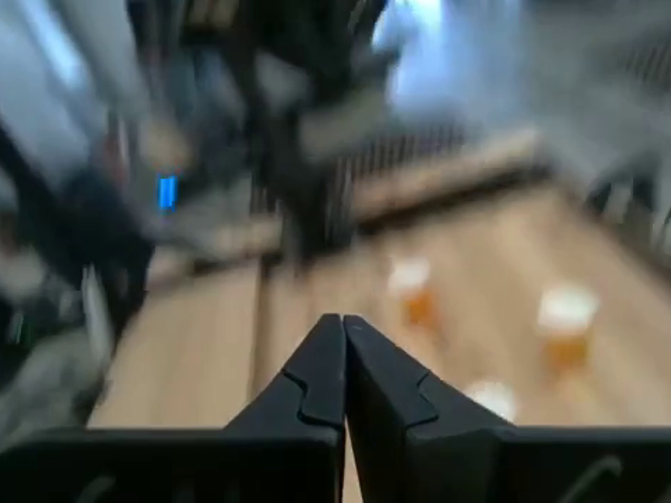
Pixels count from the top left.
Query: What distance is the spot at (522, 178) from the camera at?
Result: 71.6 cm
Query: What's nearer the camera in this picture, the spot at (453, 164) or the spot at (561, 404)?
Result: The spot at (561, 404)
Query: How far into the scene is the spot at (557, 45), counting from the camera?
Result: 324.1 cm
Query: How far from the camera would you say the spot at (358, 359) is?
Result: 8.4 cm
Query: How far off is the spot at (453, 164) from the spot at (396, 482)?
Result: 82.2 cm
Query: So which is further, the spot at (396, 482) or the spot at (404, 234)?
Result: The spot at (404, 234)
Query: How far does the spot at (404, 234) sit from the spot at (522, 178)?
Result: 19.8 cm
